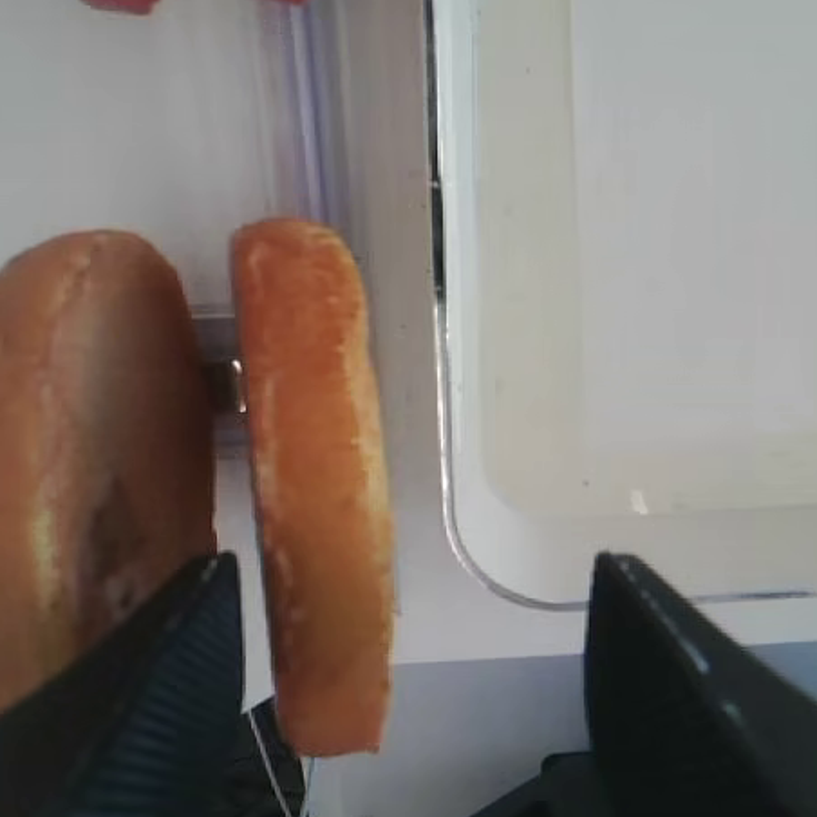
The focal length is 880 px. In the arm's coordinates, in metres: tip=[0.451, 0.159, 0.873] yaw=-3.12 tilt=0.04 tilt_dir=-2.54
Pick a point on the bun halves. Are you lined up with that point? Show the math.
Bun halves: pixel (311, 479)
Going straight down, the gripper lands at: (417, 582)
Error right in the image ≈ -0.014 m
Error up in the image ≈ 0.016 m
Image right, in the arm's axes = (cos(yaw), sin(yaw)) = (cos(-3.12), sin(-3.12)) = (-1.000, -0.022)
Image up, in the arm's axes = (-sin(yaw), cos(yaw)) = (0.022, -1.000)
Move = error right * image right + error up * image up = -0.014 * (-1.000, -0.022) + 0.016 * (0.022, -1.000) = (0.014, -0.016) m
New position = tip + move = (0.451, 0.159) + (0.014, -0.016) = (0.465, 0.143) m
Distance to move = sqrt(0.014^2 + (-0.016)^2) = 0.021 m
Lined up (within 0.02 m)? 0.021 >= 0.02, so no
